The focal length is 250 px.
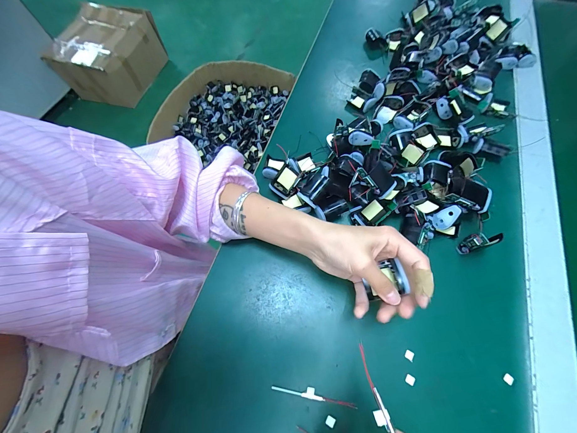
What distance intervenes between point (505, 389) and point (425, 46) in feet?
1.833

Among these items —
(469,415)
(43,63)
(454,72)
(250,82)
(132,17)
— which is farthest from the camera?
(132,17)

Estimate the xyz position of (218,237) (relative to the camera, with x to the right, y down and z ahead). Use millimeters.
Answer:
(-94, 28, 332)

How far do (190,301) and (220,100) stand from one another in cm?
103.4

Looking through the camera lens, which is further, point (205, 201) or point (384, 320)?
point (205, 201)

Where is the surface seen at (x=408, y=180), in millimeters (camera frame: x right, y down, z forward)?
(173, -52, 355)

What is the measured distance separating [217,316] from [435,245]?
30.4 cm

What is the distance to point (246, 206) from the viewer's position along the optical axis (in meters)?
0.299

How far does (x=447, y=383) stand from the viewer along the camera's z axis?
0.274m

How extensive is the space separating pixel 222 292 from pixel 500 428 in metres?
0.337

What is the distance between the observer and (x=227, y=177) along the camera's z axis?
0.320 metres

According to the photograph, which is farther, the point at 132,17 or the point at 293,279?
the point at 132,17

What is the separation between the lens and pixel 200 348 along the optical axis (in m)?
0.301

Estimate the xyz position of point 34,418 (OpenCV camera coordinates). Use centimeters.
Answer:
(-17.5, 13.9, 16.9)

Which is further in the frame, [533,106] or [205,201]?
[533,106]

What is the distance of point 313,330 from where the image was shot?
0.304 metres

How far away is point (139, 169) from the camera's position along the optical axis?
10.39 inches

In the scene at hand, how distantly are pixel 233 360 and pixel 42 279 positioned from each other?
20.7 cm

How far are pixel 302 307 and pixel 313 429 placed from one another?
122 mm

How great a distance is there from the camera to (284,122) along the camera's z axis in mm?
431

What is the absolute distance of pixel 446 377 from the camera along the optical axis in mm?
277

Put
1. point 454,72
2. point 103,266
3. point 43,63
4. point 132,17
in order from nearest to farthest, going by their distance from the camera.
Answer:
point 103,266, point 454,72, point 43,63, point 132,17

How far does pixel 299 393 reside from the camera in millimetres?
275
